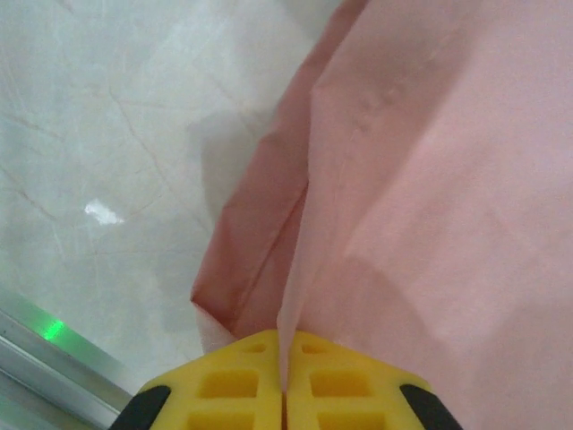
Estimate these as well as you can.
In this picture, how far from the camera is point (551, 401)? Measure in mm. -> 130 mm.
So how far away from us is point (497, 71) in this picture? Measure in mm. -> 108 mm.
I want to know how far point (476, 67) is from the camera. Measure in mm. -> 107 mm.
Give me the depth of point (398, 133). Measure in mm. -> 109 mm.
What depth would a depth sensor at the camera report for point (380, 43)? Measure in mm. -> 104 mm.
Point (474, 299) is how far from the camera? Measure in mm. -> 124 mm.
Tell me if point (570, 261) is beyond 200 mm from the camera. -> Nope.
